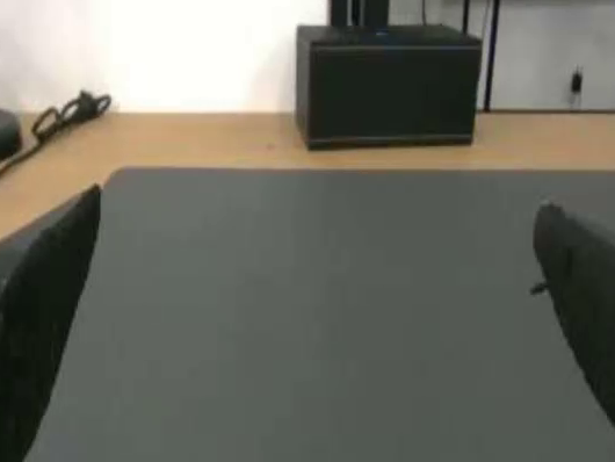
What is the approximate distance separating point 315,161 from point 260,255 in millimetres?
203

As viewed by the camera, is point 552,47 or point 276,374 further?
point 552,47

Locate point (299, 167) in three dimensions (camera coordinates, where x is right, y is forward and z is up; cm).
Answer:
(-0.9, 60.4, 5.1)

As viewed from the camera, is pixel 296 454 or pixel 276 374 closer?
pixel 296 454

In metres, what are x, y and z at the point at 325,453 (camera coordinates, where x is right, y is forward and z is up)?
(0.008, 0.274, -0.080)

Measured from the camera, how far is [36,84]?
0.756m

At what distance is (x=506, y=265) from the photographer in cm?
43.0

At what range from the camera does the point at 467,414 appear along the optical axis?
11.76 inches

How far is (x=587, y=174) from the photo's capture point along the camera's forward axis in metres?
0.593

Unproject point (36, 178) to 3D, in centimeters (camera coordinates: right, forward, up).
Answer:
(-28.1, 56.3, 4.1)

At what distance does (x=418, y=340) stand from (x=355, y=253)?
0.339 feet

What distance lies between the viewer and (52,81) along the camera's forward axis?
757mm

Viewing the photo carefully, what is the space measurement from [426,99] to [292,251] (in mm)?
281

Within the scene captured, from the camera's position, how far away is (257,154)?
2.102 feet

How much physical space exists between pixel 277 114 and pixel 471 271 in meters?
0.423

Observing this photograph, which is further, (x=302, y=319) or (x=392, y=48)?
(x=392, y=48)

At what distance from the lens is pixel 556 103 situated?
3052mm

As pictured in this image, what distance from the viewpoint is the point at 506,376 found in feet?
1.070

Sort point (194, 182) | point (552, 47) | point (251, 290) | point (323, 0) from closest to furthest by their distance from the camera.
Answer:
point (251, 290) < point (194, 182) < point (323, 0) < point (552, 47)

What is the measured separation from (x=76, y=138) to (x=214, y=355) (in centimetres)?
44.1

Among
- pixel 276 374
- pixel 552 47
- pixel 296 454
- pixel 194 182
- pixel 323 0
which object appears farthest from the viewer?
pixel 552 47

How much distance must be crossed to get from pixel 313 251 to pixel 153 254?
0.408 feet

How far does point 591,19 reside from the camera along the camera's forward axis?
2.952 metres
